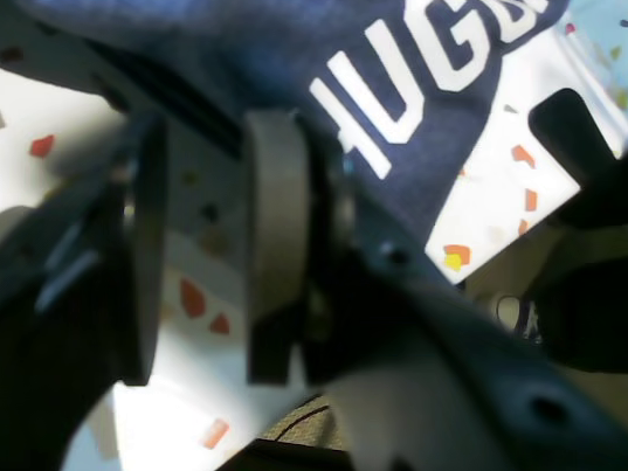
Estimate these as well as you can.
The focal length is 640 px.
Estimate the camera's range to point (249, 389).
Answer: 18.9 centimeters.
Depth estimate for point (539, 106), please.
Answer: 27.9 centimeters.
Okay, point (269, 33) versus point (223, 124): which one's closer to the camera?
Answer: Point (269, 33).
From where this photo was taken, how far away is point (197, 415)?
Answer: 18.0 centimeters.
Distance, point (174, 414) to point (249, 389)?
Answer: 2.3 centimeters.
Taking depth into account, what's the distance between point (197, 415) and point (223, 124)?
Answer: 8.8 centimeters.
